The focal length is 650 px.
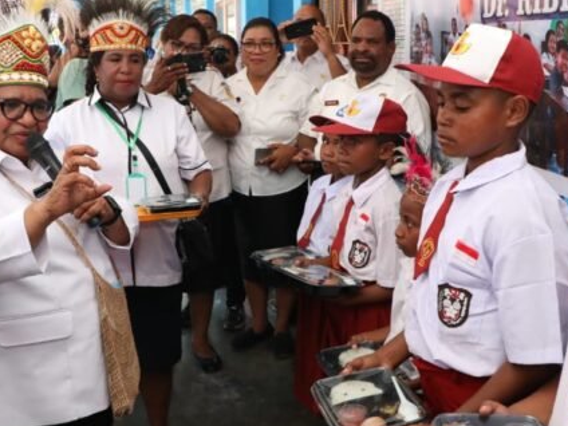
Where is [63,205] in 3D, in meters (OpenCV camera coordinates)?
(-0.51, -0.02, 1.51)

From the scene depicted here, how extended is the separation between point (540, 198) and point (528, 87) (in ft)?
0.97

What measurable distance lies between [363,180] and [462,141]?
0.83 metres

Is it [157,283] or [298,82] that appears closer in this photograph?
[157,283]

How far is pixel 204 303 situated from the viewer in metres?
3.51

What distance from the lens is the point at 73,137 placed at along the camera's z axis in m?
2.44

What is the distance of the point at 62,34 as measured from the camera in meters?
2.71

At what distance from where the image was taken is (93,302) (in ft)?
5.56

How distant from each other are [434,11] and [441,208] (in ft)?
6.24

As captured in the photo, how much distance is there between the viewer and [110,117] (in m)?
2.49

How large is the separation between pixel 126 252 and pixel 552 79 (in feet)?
5.52

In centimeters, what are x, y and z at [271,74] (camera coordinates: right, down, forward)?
(-8, -81, 381)

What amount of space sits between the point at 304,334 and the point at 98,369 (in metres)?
1.16

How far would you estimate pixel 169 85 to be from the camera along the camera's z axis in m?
3.14

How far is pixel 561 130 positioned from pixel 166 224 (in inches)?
59.3

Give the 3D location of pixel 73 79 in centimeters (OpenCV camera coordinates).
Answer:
(-116, -73, 355)

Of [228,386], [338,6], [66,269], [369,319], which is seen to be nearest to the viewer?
[66,269]

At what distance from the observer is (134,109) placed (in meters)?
2.55

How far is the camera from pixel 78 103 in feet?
8.39

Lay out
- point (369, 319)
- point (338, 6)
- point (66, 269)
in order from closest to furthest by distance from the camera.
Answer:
1. point (66, 269)
2. point (369, 319)
3. point (338, 6)

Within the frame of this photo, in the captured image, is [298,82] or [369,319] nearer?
[369,319]

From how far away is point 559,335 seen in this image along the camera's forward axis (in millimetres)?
1572

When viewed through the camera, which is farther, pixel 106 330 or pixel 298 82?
pixel 298 82
